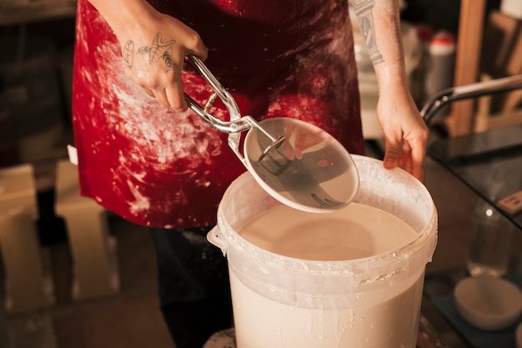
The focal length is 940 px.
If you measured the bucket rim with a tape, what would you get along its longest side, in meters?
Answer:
0.30
